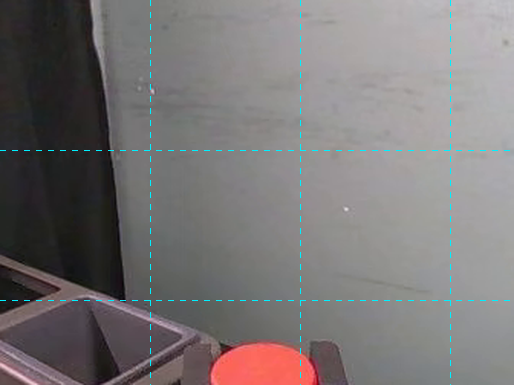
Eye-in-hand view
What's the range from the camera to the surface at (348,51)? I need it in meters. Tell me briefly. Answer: 0.716 meters, roughly.
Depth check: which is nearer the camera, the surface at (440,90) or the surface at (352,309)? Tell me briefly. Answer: The surface at (440,90), it seems.
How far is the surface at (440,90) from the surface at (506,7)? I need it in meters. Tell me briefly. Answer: Straight line: 0.110 meters.
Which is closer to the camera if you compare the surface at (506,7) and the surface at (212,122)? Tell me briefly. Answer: The surface at (506,7), it seems.
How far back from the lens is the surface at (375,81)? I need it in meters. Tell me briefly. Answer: That's 0.707 meters.
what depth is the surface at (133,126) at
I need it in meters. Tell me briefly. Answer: 0.936 meters or so.
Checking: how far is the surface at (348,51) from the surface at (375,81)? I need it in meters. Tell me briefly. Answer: Approximately 0.050 meters.
